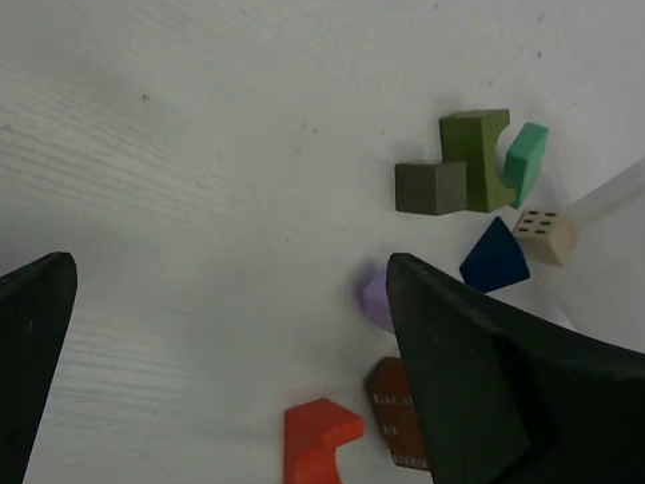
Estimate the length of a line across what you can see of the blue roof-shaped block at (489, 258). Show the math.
Real size ≈ 4.3 cm
Opposite edges: (461, 273), (518, 244)
Apparent size = sqrt((518 - 461)^2 + (273 - 244)^2) = 64 px
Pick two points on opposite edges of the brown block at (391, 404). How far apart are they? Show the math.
Real size ≈ 6.5 cm
Opposite edges: (378, 361), (411, 468)
Apparent size = sqrt((411 - 378)^2 + (468 - 361)^2) = 112 px
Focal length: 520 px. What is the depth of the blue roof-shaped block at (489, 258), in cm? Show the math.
Depth = focal length * real size / apparent size = 520 * 4.3 / 64 = 34.9 cm
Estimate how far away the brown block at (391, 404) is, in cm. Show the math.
Depth = focal length * real size / apparent size = 520 * 6.5 / 112 = 30.2 cm
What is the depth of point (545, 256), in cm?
37.3
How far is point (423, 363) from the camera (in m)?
0.114
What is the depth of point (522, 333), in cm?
8.2
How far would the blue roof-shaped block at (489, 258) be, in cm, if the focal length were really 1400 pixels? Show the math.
Depth = focal length * real size / apparent size = 1400 * 4.3 / 64 = 94.1 cm
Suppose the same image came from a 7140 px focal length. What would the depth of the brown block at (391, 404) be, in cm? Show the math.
Depth = focal length * real size / apparent size = 7140 * 6.5 / 112 = 414.4 cm
